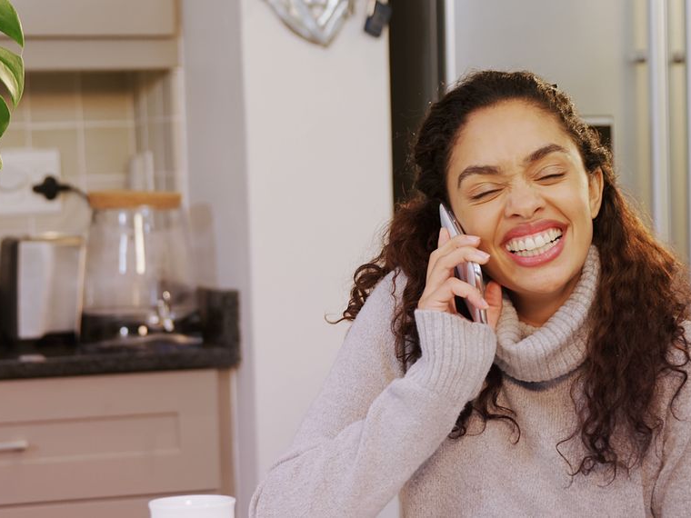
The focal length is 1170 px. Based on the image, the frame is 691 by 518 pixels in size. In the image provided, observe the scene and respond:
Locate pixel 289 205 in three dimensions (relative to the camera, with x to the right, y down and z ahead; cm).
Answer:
(-11, -11, 233)

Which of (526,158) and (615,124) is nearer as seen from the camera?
(526,158)

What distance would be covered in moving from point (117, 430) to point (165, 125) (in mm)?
833

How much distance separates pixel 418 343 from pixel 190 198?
4.80ft

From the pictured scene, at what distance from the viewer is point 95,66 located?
8.60ft

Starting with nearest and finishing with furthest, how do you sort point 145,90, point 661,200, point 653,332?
point 653,332 < point 661,200 < point 145,90

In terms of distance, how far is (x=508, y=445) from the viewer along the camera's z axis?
4.53 ft

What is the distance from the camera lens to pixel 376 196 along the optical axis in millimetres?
2401

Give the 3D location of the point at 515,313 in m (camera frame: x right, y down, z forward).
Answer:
(0.21, 0.07, 1.46)

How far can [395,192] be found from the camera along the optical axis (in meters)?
2.52

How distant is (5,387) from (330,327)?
648 mm

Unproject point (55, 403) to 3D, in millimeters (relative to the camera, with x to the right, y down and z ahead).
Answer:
(-578, 287, 2317)

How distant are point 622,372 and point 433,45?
46.2 inches

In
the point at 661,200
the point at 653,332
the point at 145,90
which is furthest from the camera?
the point at 145,90

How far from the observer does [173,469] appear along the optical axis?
2.40m

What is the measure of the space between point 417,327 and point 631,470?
298 millimetres

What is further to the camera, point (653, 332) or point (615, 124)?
point (615, 124)

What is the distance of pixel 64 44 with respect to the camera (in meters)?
2.58

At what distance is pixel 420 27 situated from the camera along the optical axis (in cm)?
241

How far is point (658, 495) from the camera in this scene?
134cm

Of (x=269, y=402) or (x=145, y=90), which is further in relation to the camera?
(x=145, y=90)

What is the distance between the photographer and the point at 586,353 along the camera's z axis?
1381 mm

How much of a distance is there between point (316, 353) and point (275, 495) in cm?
97
